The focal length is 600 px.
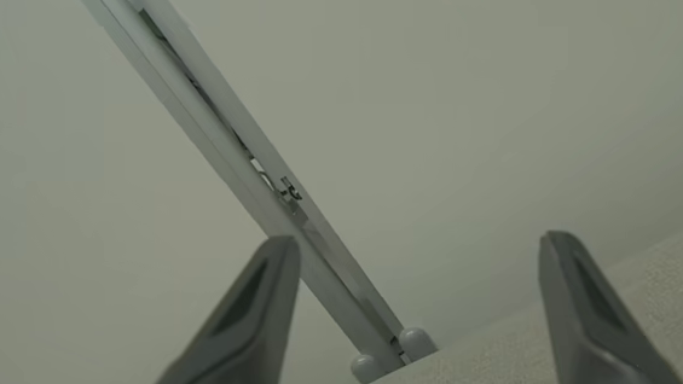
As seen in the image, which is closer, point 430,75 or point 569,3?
point 569,3

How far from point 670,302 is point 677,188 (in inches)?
13.76

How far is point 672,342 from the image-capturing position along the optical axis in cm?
32.2

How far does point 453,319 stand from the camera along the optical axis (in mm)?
767

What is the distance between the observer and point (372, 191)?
0.714 m

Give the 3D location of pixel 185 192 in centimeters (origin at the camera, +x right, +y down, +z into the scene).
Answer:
(-18.5, 0.1, 74.2)

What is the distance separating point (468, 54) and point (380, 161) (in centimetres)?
15.8

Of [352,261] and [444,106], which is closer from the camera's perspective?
[444,106]

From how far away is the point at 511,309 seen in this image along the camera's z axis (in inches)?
29.36

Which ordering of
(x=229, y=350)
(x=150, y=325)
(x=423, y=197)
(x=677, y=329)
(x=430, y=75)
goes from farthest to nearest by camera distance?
(x=150, y=325), (x=423, y=197), (x=430, y=75), (x=677, y=329), (x=229, y=350)

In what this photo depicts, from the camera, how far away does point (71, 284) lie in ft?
2.686

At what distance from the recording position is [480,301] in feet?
2.462

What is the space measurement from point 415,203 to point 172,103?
29.9 cm

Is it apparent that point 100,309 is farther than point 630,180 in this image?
Yes

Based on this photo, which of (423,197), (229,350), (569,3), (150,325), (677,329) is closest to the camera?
(229,350)

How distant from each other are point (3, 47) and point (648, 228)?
76.0cm

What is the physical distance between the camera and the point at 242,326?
8.5 cm

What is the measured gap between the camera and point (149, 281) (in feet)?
2.624

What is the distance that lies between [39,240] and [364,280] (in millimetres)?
413

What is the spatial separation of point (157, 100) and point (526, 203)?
17.23 inches

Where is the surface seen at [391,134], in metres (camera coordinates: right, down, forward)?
(0.056, -0.065, 0.680)

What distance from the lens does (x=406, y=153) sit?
2.253ft

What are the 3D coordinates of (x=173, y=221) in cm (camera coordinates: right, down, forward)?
(-20.4, 3.7, 76.1)
